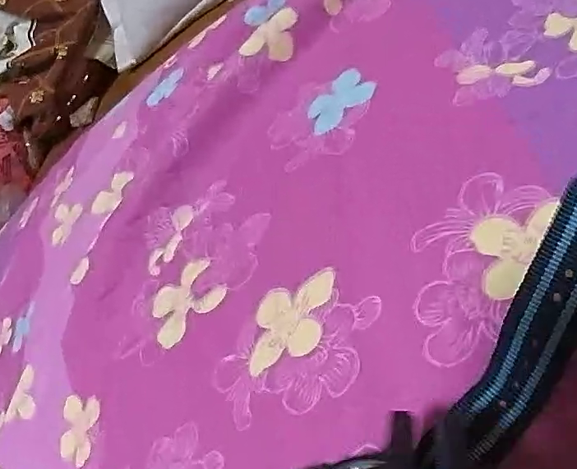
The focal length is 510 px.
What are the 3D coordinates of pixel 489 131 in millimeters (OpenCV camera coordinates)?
(73, -40, 176)

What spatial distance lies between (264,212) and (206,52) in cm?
21.6

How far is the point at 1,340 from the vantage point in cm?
40.1

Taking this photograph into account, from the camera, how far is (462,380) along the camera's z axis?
0.133 m

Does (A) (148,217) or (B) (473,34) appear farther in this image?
(A) (148,217)

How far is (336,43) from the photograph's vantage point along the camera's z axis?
0.908ft

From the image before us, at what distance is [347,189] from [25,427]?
0.827 ft

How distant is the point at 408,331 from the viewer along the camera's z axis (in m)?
0.153

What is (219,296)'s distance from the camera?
0.221 m

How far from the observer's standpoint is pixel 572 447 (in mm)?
104

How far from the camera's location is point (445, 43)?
0.727 feet

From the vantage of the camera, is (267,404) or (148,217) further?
(148,217)

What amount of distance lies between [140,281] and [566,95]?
0.224 m

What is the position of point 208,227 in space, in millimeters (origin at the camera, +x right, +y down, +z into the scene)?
(-41, -4, 255)

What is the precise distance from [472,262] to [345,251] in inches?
2.01

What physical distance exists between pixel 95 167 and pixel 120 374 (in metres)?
0.228

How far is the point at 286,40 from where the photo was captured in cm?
28.6

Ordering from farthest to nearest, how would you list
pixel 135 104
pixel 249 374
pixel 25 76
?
pixel 25 76
pixel 135 104
pixel 249 374

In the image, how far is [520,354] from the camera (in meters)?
0.116

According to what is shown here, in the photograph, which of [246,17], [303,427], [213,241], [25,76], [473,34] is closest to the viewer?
[303,427]

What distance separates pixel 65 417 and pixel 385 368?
0.202 m

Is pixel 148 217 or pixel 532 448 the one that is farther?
pixel 148 217

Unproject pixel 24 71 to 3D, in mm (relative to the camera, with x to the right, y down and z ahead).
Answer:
(-421, -256, 682)
